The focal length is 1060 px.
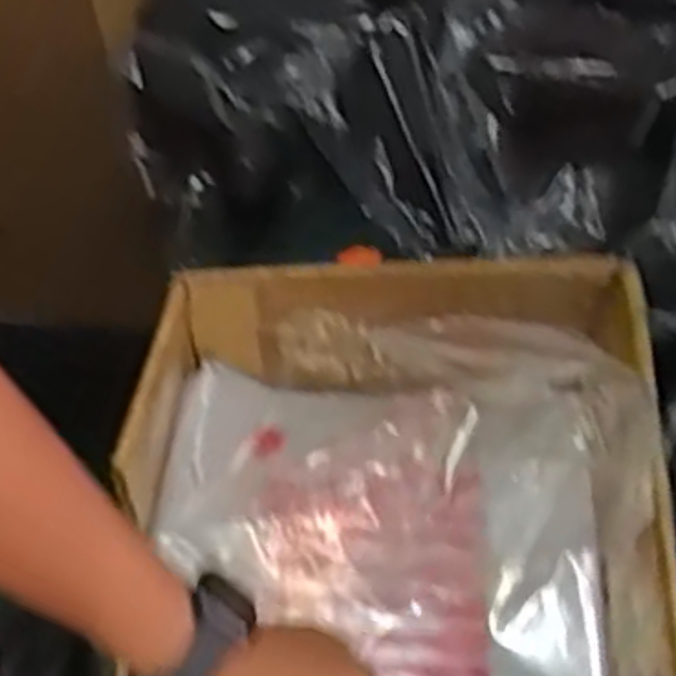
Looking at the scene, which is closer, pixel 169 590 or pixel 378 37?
pixel 169 590

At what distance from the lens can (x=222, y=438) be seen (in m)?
0.789

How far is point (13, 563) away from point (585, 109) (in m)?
0.512

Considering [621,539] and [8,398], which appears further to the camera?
[621,539]

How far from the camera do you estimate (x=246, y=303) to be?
2.304 feet

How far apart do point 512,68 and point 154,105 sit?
335mm

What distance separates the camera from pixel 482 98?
0.821m

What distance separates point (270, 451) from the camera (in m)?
0.761

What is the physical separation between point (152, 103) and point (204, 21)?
0.315 feet

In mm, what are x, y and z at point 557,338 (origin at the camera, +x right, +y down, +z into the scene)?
(135, 1, 658)

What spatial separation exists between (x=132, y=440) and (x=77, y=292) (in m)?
0.458

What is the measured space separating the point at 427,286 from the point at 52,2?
45.9 cm

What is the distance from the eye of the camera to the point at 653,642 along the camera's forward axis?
567mm

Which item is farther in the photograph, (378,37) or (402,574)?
(378,37)

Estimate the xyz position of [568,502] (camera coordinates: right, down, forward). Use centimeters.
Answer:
(15.4, 11.0, 70.6)

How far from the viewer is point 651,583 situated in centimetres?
57.9

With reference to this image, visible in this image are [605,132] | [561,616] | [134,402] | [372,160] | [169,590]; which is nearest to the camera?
[169,590]

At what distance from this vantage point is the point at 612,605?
699mm

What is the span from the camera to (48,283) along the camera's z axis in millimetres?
1065

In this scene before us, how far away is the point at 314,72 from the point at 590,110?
0.907 ft

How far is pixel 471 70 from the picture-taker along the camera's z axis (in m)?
0.804

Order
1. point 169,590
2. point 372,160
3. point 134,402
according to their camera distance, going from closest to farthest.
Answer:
point 169,590
point 134,402
point 372,160

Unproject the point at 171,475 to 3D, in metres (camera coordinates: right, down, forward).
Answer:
(-0.117, 0.097, 0.734)
